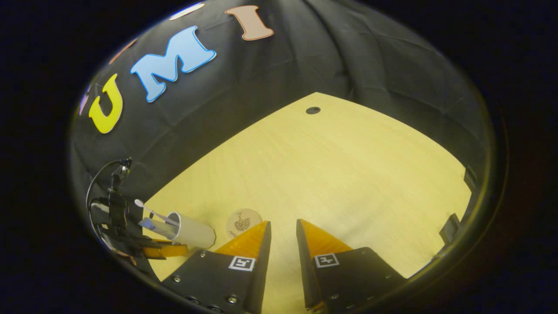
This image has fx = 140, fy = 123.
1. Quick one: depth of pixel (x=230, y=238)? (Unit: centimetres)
24.4 cm
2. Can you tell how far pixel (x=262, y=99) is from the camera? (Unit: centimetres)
56.5 cm
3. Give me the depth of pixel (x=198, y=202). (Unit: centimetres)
34.8 cm
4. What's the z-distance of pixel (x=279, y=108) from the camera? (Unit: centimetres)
62.6 cm
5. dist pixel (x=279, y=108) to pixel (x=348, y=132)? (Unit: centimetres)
36.1 cm
